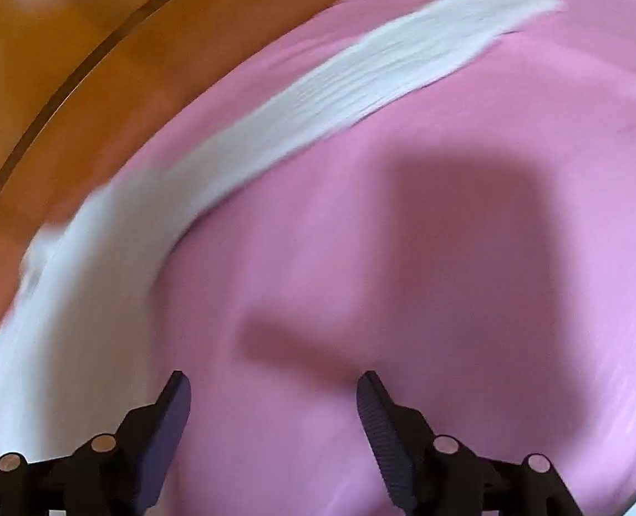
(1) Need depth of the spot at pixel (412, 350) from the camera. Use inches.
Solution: ~5.3 inches.
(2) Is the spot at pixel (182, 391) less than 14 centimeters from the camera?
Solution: Yep.
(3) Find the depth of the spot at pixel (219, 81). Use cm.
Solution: ~46.9 centimeters.
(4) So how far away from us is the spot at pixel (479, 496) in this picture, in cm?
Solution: ~5.5 centimeters.
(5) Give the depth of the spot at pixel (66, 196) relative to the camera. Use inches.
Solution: ~19.2 inches.
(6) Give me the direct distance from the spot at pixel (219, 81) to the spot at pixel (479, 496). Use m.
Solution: ~0.556 meters.
